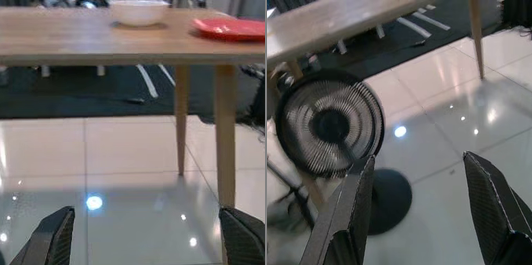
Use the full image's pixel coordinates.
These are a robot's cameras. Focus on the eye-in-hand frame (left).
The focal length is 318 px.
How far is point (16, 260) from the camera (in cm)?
8.0
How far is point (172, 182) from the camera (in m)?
1.36
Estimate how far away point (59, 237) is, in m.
0.09
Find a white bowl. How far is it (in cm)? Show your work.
Location: (137, 12)
Edges: (111, 12), (165, 12)
Size in pixels = 165 - 111 = 54 px
True size ~ 13.0 cm
Depth = focal length * true size / size in pixels = 318 * 13.0 / 54 = 76.6 cm
